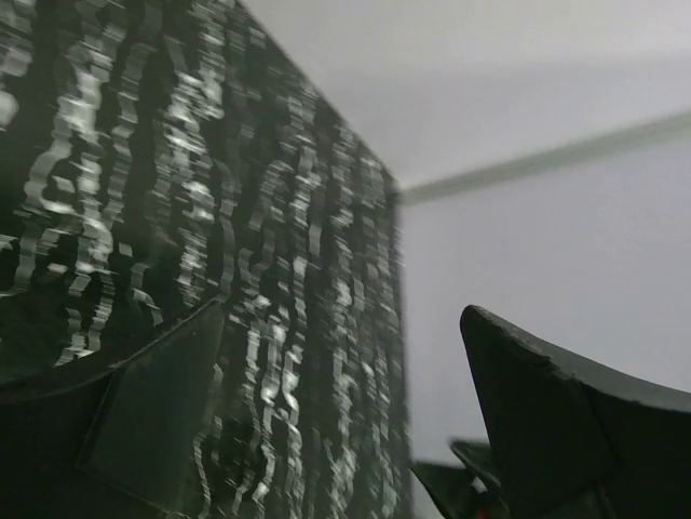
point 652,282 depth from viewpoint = 30.3 inches
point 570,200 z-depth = 34.8 inches
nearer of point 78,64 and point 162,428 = Point 162,428
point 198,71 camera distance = 19.2 inches
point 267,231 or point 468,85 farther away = Point 468,85
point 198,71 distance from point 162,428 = 19.1 inches
